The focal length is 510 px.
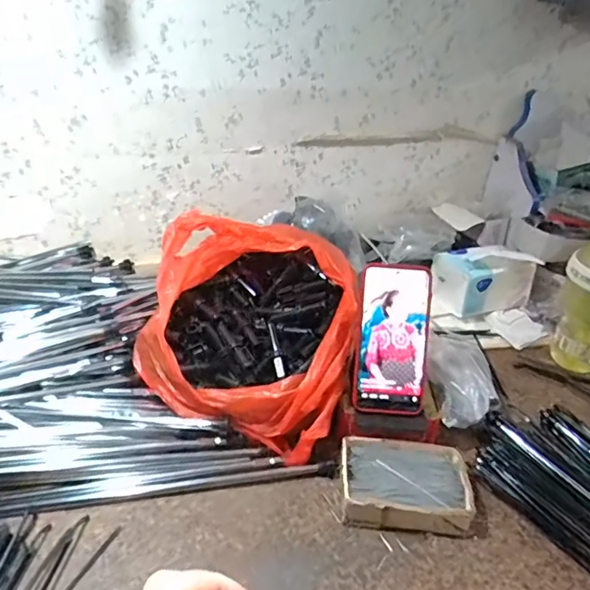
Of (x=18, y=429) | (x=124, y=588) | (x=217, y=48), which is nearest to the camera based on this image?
(x=124, y=588)

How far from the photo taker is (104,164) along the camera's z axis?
30.13 inches

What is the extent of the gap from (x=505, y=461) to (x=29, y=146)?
739mm

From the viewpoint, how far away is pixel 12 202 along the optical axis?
756mm

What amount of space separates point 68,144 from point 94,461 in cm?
44.8

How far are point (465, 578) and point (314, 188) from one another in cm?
62.3

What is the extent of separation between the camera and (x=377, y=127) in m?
0.866

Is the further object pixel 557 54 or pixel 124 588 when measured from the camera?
pixel 557 54

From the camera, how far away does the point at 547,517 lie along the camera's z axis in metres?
0.529

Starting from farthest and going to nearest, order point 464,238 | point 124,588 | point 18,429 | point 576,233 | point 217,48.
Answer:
point 464,238
point 576,233
point 217,48
point 18,429
point 124,588

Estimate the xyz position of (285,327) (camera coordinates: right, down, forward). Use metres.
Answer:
(-0.012, 0.039, 0.613)

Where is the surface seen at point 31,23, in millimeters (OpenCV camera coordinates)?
(-333, -343, 643)

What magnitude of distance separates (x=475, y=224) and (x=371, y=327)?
17.77 inches

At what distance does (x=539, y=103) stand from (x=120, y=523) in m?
0.956

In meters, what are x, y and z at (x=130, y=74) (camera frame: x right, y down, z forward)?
(-0.230, -0.307, 0.709)

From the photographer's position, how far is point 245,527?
1.653 ft

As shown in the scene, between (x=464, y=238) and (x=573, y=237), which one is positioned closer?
(x=573, y=237)

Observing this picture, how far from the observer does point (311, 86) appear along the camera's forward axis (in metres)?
0.793

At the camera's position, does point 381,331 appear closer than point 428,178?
Yes

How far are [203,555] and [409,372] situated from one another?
0.918ft

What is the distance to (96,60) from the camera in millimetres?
690

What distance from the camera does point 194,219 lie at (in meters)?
0.637

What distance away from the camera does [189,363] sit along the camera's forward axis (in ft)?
1.894
